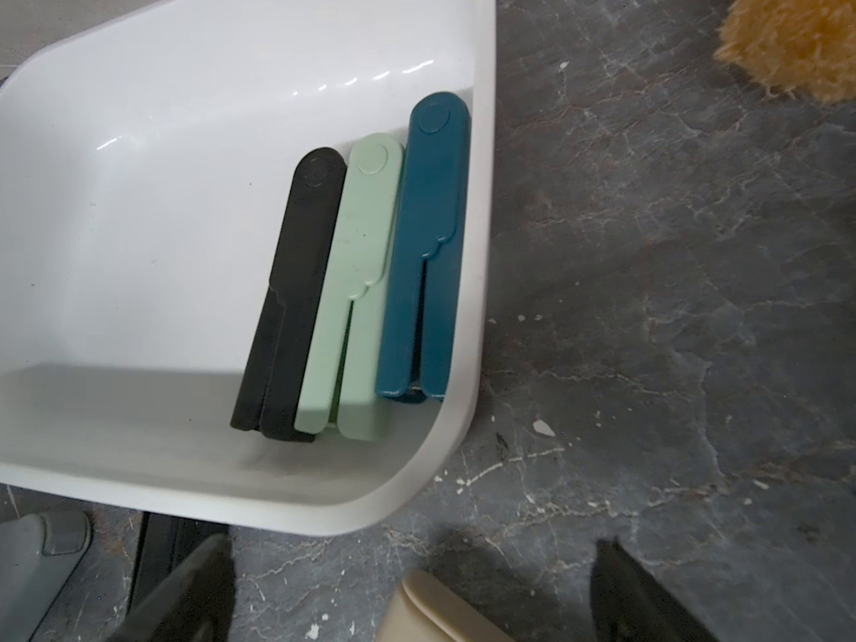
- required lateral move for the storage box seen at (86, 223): Left.
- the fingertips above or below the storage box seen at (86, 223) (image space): Below.
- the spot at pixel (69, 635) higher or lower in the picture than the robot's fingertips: Lower.
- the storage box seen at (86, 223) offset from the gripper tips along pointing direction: 0.255 m.
